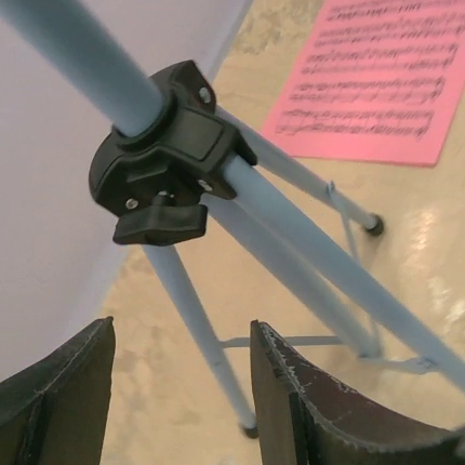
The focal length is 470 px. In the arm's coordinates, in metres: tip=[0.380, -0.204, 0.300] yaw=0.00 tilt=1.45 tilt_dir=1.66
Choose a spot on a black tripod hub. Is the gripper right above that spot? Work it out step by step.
Black tripod hub: pixel (156, 168)
Where the gripper would land: (397, 461)
Gap right in the picture ~ 0.007 m (measured in the arm's xy plane; from this camera angle, the point appears left of the landing spot)
Gap up in the picture ~ 0.045 m
Picture right, in the arm's axes = (cos(yaw), sin(yaw)) = (cos(0.00), sin(0.00)) = (1.000, 0.000)
Picture up, in the arm's axes = (-sin(yaw), cos(yaw)) = (0.000, 1.000)
Move = gap right * picture right + gap up * picture up = 0.007 * (1.000, 0.000) + 0.045 * (0.000, 1.000) = (0.007, 0.045) m
New position = tip + move = (0.380, -0.204) + (0.007, 0.045) = (0.387, -0.159) m
Distance to move = sqrt(0.007**2 + 0.045**2) = 0.046 m
Lined up (within 0.02 m)? 0.046 >= 0.02, so no
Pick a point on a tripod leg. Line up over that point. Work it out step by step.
Tripod leg: pixel (274, 254)
Where the gripper would land: (397, 461)
Gap right in the picture ~ 0.006 m (measured in the arm's xy plane; from this camera angle, the point appears left of the landing spot)
Gap up in the picture ~ 0.063 m
Picture right, in the arm's axes = (cos(yaw), sin(yaw)) = (cos(0.00), sin(0.00)) = (1.000, 0.000)
Picture up, in the arm's axes = (-sin(yaw), cos(yaw)) = (0.000, 1.000)
Move = gap right * picture right + gap up * picture up = 0.006 * (1.000, 0.000) + 0.063 * (0.000, 1.000) = (0.006, 0.063) m
New position = tip + move = (0.380, -0.204) + (0.006, 0.063) = (0.386, -0.141) m
Distance to move = sqrt(0.006**2 + 0.063**2) = 0.063 m
Lined up to begin with (within 0.02 m)? 0.063 >= 0.02, so no
